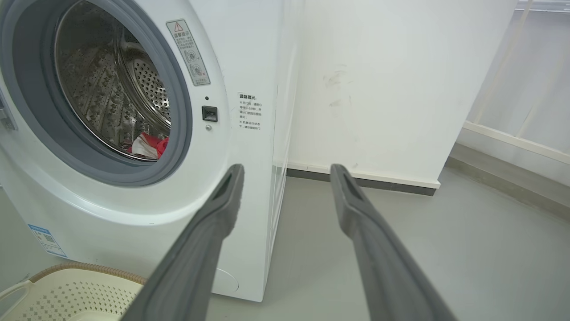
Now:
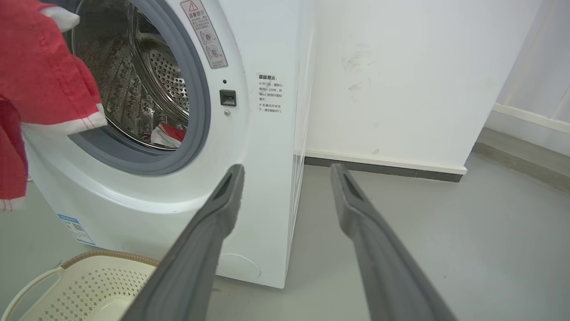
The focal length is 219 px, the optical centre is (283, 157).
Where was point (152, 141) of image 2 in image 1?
[133, 151]
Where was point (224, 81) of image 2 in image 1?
[206, 98]
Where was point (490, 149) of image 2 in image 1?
[462, 164]
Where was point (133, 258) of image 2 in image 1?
[106, 271]
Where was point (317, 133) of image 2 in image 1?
[299, 146]
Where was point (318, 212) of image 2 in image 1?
[299, 224]
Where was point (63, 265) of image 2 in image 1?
[31, 279]
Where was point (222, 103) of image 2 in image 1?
[204, 118]
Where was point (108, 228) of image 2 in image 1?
[81, 239]
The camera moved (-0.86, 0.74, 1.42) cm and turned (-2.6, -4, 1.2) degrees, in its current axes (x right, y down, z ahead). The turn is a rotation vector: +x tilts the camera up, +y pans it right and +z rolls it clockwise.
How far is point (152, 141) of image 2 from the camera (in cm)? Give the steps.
Same point in image 1: (133, 151)
Lens distortion: small
With the camera's turn undone = (133, 151) rotated by (2.6, 4, -1.2) degrees = (154, 144)
Shift in y = 144 - 141 = 3 px, too small to triangulate
Estimated depth ≈ 52.7 cm
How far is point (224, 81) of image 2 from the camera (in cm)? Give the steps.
Same point in image 1: (206, 98)
Lens distortion: small
With the camera's turn undone = (206, 98) rotated by (2.6, 4, -1.2) degrees = (221, 90)
Shift in y = 90 - 81 = 9 px, too small to triangulate
Estimated depth ≈ 29.9 cm
